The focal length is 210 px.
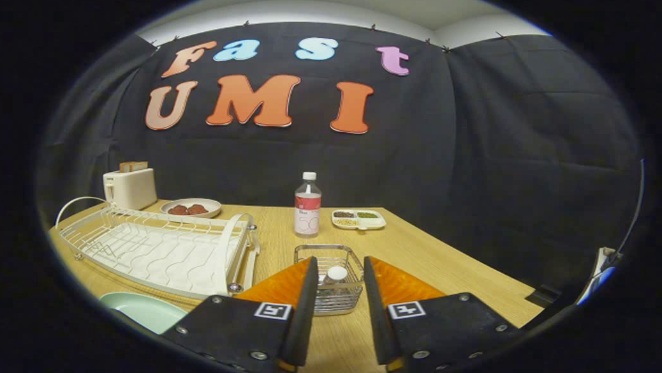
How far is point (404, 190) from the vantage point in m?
0.842

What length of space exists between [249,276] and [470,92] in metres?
1.099

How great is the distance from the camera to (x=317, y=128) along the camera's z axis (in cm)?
74.4

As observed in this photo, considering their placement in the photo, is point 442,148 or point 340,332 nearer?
point 340,332

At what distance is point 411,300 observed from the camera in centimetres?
8.2

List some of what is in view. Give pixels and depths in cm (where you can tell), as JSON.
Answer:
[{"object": "dish rack", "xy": [163, 250], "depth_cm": 28.8}, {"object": "spoon", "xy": [336, 273]}, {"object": "wooden table", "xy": [431, 257], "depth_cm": 38.9}]

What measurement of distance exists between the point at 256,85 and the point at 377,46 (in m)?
0.562

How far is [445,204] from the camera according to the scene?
0.886 metres

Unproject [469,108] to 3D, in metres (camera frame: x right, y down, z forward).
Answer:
(0.626, -0.407, 0.733)

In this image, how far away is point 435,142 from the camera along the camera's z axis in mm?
825

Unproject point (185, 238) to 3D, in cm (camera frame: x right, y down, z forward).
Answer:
(-31.5, 12.8, 35.9)

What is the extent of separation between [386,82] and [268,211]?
73.9cm

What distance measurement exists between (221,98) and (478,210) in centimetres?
117.4

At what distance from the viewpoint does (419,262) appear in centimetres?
36.8

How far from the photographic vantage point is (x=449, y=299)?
6.9 cm

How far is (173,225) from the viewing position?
0.407 metres

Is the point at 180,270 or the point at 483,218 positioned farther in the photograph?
the point at 483,218

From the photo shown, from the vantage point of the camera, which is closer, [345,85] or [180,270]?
[180,270]
